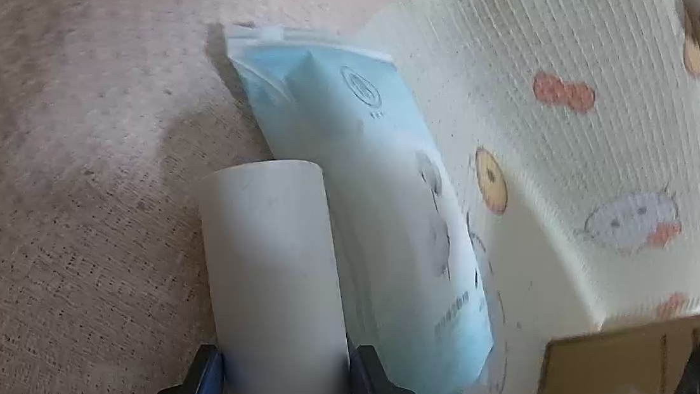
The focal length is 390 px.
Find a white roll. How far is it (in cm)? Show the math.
Pixel: (269, 256)
Endpoints: (215, 326), (341, 308)
Size in pixels = sqrt((341 - 215)^2 + (326 - 308)^2) = 127 px
True size: about 3.9 cm
Distance from the camera = focal length * true size / size in pixels = 390 * 3.9 / 127 = 12.0 cm
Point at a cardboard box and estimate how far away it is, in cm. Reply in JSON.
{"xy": [604, 385], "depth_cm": 22.7}
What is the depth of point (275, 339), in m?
0.11
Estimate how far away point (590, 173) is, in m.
0.30
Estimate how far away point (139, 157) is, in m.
0.13
